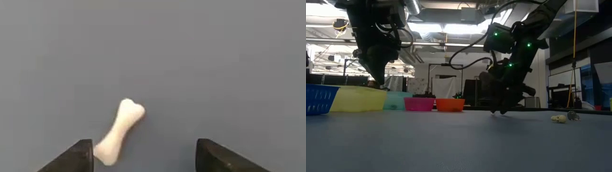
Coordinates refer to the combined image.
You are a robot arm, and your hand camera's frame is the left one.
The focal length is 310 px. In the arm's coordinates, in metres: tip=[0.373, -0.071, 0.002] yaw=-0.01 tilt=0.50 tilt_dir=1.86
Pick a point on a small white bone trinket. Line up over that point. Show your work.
Small white bone trinket: pixel (119, 133)
Spot straight below the gripper: (148, 152)
Offset right in the picture ≈ -0.011 m
Offset up in the picture ≈ 0.007 m
Picture right, in the arm's axes = (cos(yaw), sin(yaw)) = (cos(-0.01), sin(-0.01)) = (1.000, -0.010)
Picture up, in the arm's axes = (-sin(yaw), cos(yaw)) = (0.010, 1.000)
Move = offset right · picture right + offset up · picture up = -0.011 · (1.000, -0.010) + 0.007 · (0.010, 1.000) = (-0.011, 0.007) m
New position = tip + move = (0.373, -0.071) + (-0.011, 0.007) = (0.362, -0.064) m
Length of the move = √((-0.011)² + 0.007²) = 0.013 m
Already lined up (within 0.02 m)? 0.013 < 0.02, so yes
